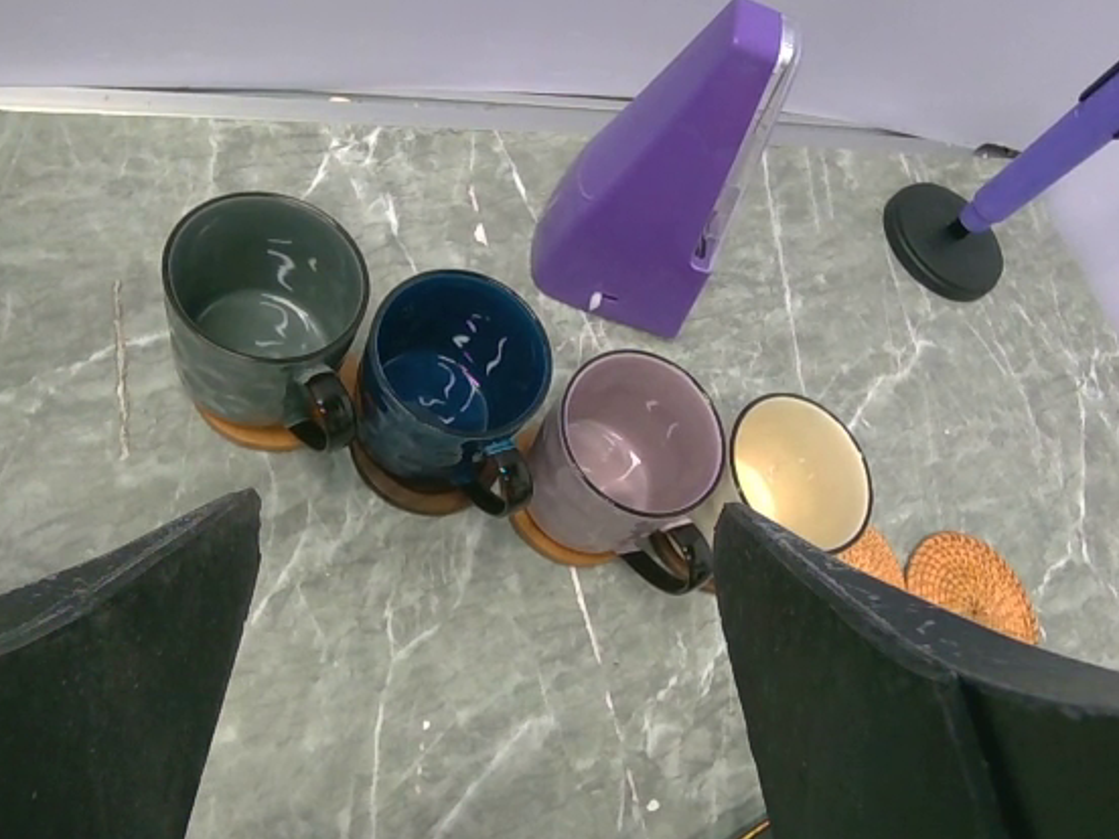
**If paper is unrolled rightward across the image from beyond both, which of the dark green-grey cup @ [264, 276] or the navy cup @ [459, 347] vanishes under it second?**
the navy cup

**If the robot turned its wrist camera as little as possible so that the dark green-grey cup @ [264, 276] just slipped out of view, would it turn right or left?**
right

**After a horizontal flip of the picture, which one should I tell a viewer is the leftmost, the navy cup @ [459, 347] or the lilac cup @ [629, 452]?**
the lilac cup

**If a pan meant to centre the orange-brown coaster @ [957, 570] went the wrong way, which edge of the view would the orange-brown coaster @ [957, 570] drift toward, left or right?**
right

